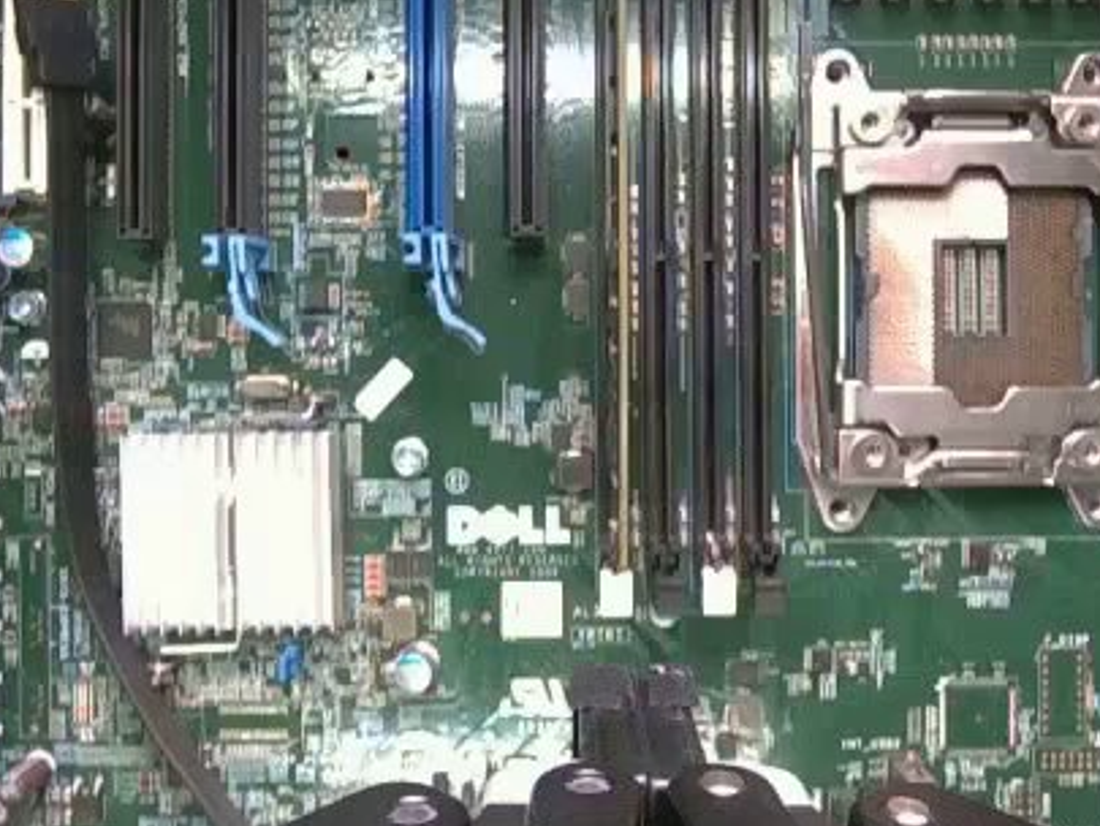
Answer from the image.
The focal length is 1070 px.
- As the camera sees it, how much left or right, up or down, and forward or back does the finned silver heatsink located at <226, 509> need to travel to get to the CPU socket located at <968, 270>?
- 15.3 cm to the right, then 4.9 cm up, then 0.6 cm forward
- From this view, does the finned silver heatsink located at <226, 509> appear narrower than 2 cm? Write 1 for yes and 0 for no.
- 0
- To place the motherboard located at <655, 248> at the finned silver heatsink located at <226, 509>, which direction across the image would it travel, left or right?
- Left
- Which direction in the image, down or up, should the finned silver heatsink located at <226, 509> be moved toward the motherboard located at <655, 248>?
- Up
